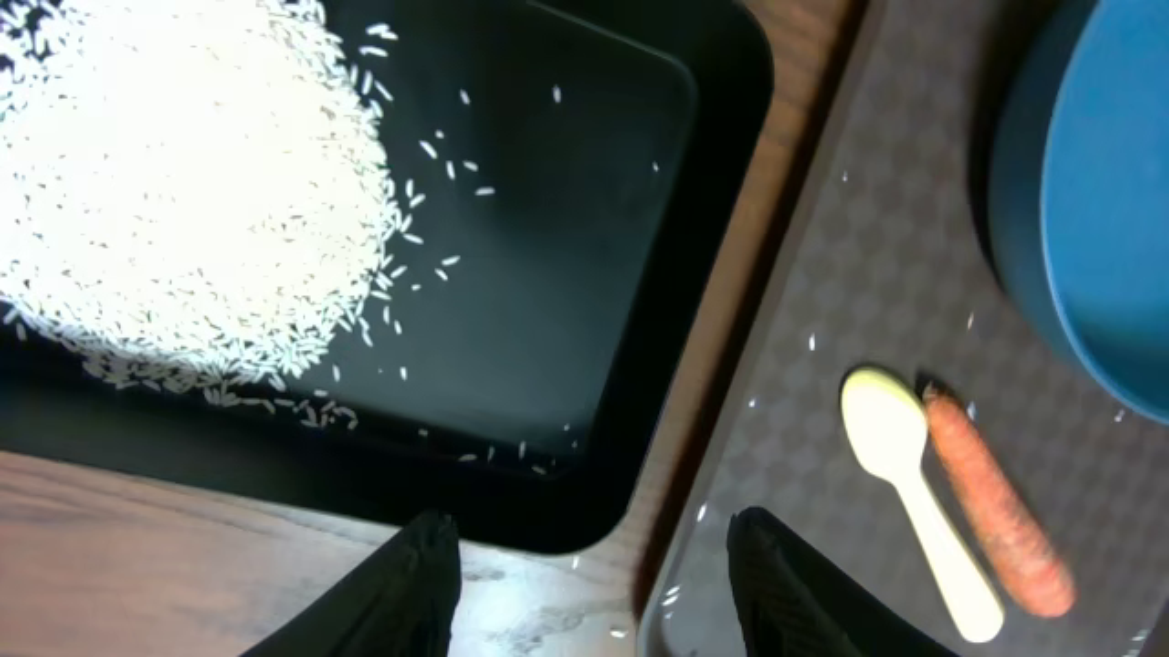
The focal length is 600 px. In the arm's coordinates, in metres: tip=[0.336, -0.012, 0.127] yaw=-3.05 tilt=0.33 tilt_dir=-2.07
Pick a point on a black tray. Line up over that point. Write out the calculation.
Black tray: at (537, 345)
Spot straight below the gripper: (520, 354)
Offset right in the image ≈ 0.006 m
Offset up in the image ≈ 0.003 m
Image right, in the arm's axes = (cos(yaw), sin(yaw)) = (cos(-3.05), sin(-3.05)) = (-0.996, -0.091)
Image up, in the arm's axes = (-sin(yaw), cos(yaw)) = (0.091, -0.996)
Move = offset right × image right + offset up × image up = 0.006 × (-0.996, -0.091) + 0.003 × (0.091, -0.996) = (-0.006, -0.004) m
Goal = tip + move = (0.336, -0.012) + (-0.006, -0.004) = (0.330, -0.016) m
Distance to move = √((-0.006)² + (-0.004)²) = 0.007 m
Lined up to begin with (within 0.02 m)? 0.007 < 0.02, so yes
